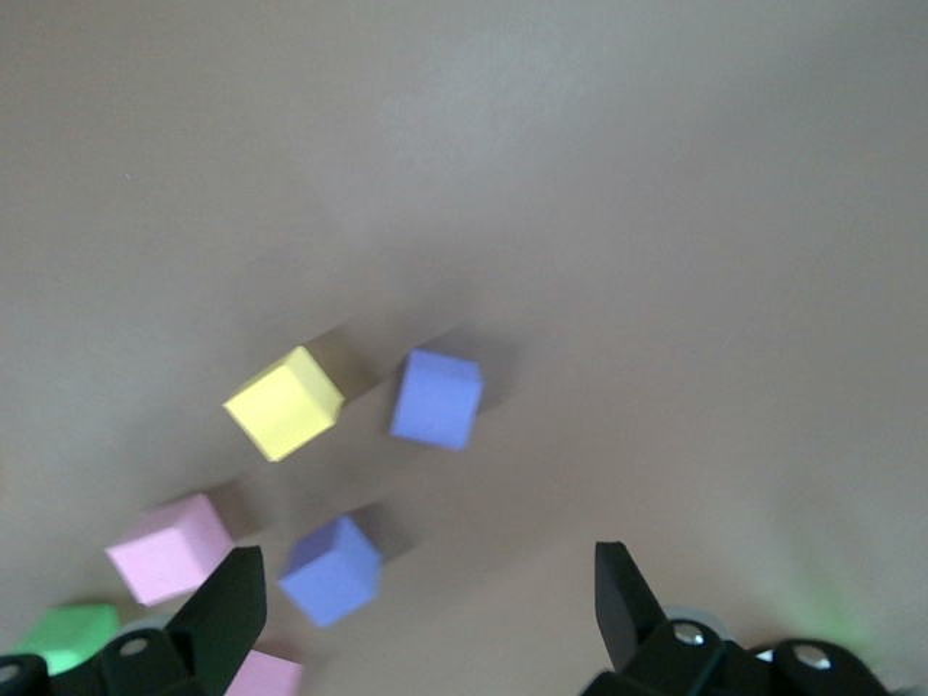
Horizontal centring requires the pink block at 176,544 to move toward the right.
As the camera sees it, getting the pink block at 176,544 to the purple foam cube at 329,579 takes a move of 12.6 cm right, 3.7 cm down and 2.0 cm forward.
